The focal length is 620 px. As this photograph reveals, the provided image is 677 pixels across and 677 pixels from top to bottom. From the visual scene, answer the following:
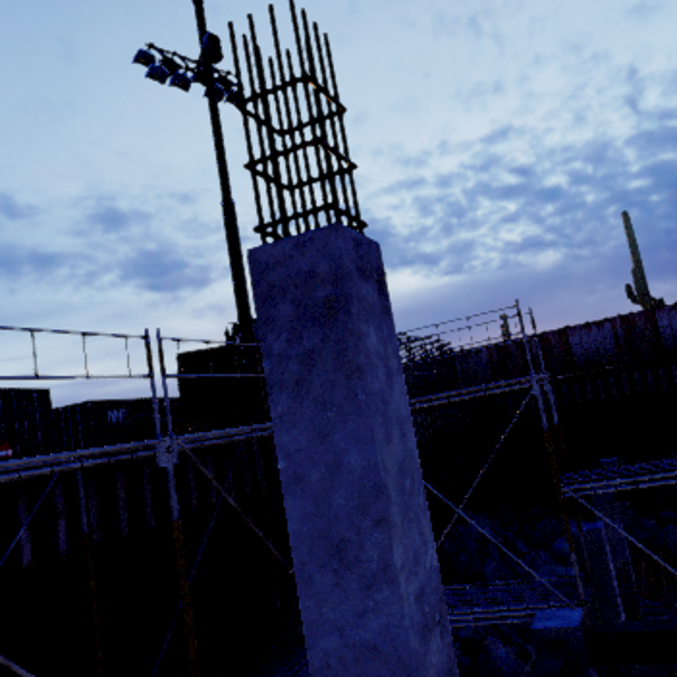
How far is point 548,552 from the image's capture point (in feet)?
72.9

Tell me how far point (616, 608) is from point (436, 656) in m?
10.2

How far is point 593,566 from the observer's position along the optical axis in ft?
38.8

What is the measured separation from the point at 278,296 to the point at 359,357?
2.04ft

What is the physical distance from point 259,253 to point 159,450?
4973 millimetres

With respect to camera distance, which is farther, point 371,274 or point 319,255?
point 371,274

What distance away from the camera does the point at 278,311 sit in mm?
3572

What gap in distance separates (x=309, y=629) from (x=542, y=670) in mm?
4654

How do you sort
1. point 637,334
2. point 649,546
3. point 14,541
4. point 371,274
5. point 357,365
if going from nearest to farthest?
point 357,365 → point 371,274 → point 14,541 → point 649,546 → point 637,334

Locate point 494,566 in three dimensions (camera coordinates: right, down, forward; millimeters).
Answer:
(5122, 7360, 19734)

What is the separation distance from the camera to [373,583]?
3.23m

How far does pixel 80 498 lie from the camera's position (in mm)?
8664

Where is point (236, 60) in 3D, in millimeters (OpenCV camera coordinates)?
(-615, -1725, 3882)

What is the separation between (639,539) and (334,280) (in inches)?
908

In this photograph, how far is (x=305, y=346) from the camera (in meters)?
3.48

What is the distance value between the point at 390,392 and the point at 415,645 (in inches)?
52.1

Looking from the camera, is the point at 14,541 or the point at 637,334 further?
the point at 637,334

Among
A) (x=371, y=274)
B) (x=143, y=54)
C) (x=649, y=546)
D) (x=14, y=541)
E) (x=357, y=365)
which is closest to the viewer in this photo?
(x=357, y=365)

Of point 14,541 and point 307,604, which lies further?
point 14,541

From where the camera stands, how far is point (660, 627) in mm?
7071

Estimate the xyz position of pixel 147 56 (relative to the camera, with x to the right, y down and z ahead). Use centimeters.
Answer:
(-481, -725, 1637)

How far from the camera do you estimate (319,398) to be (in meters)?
3.43

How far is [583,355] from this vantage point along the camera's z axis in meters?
27.9
